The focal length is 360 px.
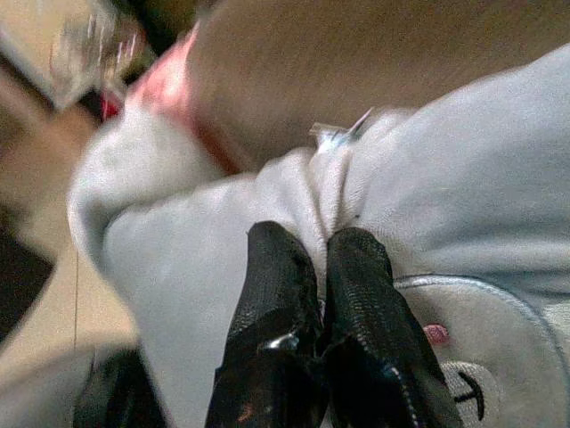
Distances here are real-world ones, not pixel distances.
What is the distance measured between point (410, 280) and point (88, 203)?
7.33 inches

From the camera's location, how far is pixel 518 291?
0.083 metres

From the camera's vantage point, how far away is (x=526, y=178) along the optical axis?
3.02 inches

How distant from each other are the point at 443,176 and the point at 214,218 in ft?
0.281

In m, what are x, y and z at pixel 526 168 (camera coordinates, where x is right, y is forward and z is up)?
(0.053, 0.076, 0.009)

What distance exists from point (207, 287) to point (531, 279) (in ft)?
0.316

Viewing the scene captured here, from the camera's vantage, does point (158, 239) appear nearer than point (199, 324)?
No

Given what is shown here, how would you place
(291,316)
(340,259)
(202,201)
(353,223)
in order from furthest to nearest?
1. (202,201)
2. (353,223)
3. (340,259)
4. (291,316)

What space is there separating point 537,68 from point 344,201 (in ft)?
0.182

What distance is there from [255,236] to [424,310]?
0.158ft

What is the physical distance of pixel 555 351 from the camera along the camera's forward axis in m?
0.077

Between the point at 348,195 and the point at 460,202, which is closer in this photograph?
the point at 460,202

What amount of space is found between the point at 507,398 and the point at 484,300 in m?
0.023

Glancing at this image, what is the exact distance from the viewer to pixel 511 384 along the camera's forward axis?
0.083 m

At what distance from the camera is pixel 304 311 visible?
0.209 feet

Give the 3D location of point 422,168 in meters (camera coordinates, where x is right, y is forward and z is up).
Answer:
(0.036, 0.093, 0.011)

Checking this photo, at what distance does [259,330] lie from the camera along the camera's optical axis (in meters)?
0.062

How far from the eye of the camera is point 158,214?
0.177 m

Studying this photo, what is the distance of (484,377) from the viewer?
85 millimetres

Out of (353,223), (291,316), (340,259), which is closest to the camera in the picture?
(291,316)

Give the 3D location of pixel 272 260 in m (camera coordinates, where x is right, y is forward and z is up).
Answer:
(-0.002, 0.077, -0.011)

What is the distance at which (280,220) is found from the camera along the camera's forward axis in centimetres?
11.2

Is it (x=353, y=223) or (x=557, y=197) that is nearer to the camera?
(x=557, y=197)
